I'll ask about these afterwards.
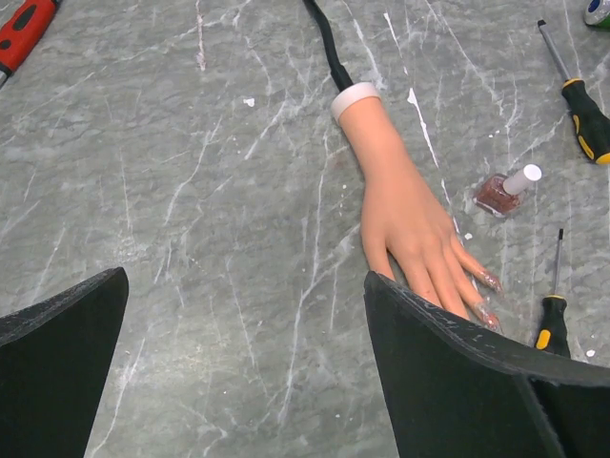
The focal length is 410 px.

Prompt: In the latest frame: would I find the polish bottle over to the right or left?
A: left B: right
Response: B

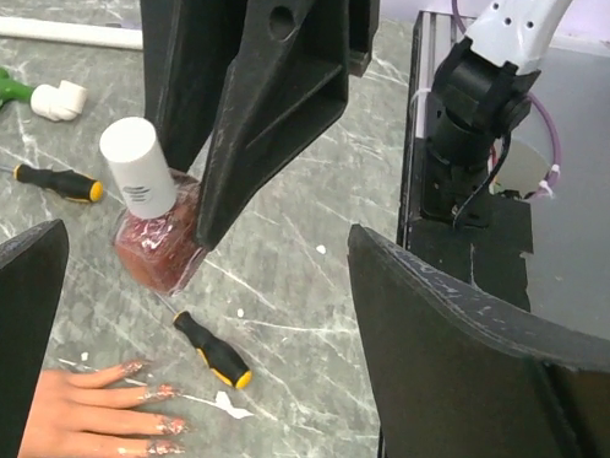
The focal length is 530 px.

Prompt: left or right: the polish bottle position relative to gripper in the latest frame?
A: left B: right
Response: A

